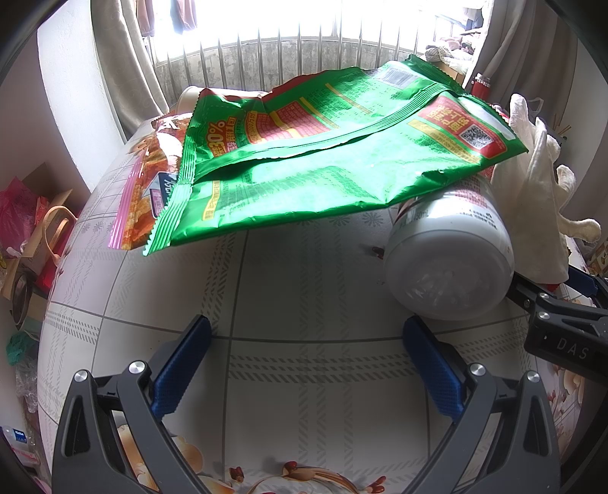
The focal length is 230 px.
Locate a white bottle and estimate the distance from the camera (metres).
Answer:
(448,266), 0.085 metres

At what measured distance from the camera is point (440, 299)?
9.8cm

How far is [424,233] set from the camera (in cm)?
8.4

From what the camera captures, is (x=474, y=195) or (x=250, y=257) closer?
(x=474, y=195)

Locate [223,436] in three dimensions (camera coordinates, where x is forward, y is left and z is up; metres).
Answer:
(0.082, 0.038, -0.086)

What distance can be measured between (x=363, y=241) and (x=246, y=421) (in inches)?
5.04

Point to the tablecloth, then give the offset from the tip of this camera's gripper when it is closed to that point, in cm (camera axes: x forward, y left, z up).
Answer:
(266, 296), offset (-0.1, 2.1, 1.1)

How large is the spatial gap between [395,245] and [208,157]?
122mm

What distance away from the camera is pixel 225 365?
0.343ft

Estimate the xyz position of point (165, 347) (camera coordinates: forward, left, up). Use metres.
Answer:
(0.078, 0.056, -0.038)

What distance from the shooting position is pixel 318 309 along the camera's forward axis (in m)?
0.125

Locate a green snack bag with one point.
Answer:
[323, 163]

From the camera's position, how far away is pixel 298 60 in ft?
4.236

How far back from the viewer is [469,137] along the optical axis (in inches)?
3.78

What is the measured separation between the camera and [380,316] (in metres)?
0.121

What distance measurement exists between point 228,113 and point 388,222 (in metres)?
0.141

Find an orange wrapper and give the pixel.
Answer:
[152,171]

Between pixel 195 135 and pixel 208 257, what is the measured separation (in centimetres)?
8.3

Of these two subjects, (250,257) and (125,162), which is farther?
(125,162)

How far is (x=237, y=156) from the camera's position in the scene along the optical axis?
0.422 ft
